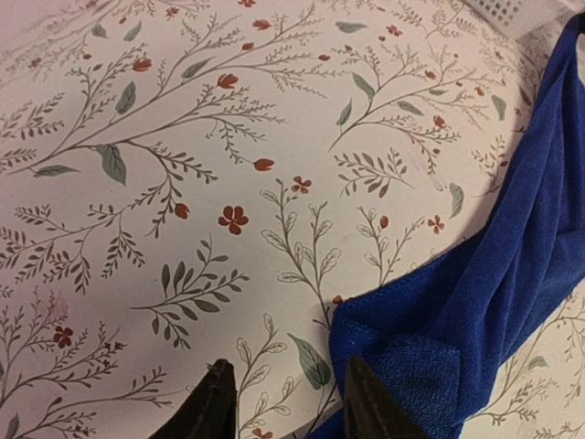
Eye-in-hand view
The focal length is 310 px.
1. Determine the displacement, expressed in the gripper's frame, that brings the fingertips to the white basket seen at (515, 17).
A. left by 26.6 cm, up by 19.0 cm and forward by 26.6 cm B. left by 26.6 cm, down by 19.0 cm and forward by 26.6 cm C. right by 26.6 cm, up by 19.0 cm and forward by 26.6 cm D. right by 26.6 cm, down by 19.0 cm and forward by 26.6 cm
C
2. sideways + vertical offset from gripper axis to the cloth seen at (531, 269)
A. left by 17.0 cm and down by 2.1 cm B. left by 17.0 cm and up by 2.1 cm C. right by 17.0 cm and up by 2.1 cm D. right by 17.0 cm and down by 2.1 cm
D
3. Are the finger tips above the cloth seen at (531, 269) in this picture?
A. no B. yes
A
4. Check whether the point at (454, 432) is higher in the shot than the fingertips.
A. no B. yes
A
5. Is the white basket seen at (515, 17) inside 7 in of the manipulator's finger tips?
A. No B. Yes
A
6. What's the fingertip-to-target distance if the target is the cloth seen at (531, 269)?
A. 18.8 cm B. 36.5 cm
A
